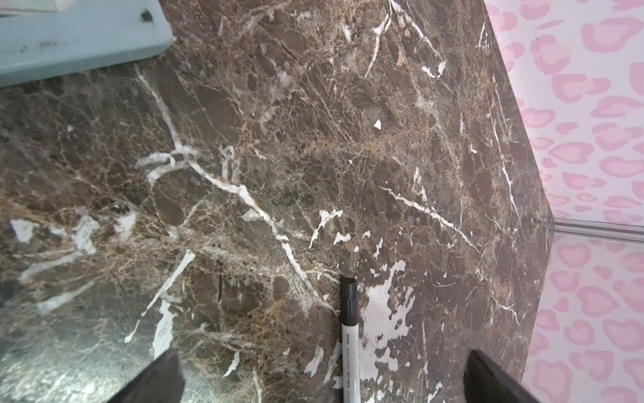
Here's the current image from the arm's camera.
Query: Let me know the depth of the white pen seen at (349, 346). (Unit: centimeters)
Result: around 26.9 centimeters
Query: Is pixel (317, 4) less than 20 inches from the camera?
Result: yep
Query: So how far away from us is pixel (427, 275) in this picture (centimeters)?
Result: around 37.8 centimeters
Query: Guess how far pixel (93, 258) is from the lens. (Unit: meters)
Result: around 0.152 meters
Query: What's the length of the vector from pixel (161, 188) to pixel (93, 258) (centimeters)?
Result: around 4.6 centimeters
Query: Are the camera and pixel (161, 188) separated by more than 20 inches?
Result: nope
